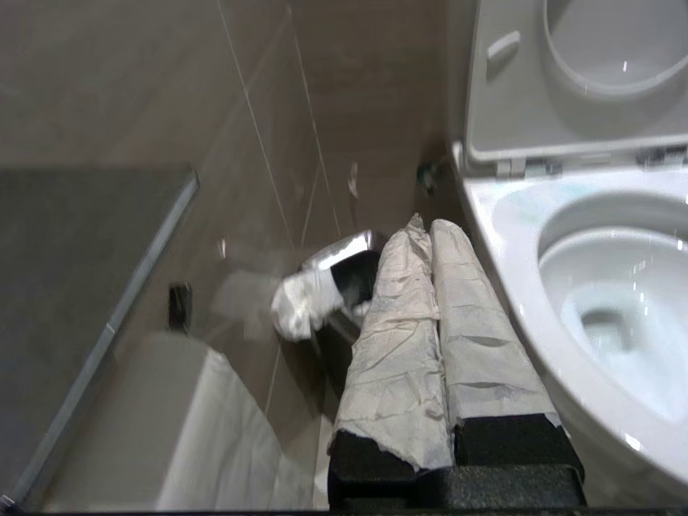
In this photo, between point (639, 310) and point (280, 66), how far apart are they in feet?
2.282

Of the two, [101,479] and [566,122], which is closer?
[101,479]

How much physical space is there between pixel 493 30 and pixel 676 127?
0.964ft

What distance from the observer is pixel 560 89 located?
585 mm

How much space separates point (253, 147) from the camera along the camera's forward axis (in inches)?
25.25

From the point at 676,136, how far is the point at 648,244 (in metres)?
0.153

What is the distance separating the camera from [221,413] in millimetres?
276

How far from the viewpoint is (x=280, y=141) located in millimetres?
775

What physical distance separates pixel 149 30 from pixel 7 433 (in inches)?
13.74

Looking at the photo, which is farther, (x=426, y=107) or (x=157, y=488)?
(x=426, y=107)

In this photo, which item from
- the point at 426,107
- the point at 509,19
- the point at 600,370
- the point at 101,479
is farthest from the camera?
the point at 426,107

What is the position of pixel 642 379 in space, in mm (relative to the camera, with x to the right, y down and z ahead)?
(401, 164, 582)

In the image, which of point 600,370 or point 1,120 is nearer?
point 1,120

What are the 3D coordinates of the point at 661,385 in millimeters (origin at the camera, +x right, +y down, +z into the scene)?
(414, 167, 560)

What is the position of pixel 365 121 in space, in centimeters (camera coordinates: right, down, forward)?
(5.0, -30.2, 102.9)

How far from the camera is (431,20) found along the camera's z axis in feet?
2.864

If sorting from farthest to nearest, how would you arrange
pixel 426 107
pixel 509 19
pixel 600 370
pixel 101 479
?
1. pixel 426 107
2. pixel 509 19
3. pixel 600 370
4. pixel 101 479

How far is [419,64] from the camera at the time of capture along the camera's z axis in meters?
0.930

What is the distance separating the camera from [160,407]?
246mm

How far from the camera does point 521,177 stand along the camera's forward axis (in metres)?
0.659

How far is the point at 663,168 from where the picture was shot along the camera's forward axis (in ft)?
2.049

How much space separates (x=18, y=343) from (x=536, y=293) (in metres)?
0.476

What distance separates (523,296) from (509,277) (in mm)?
32
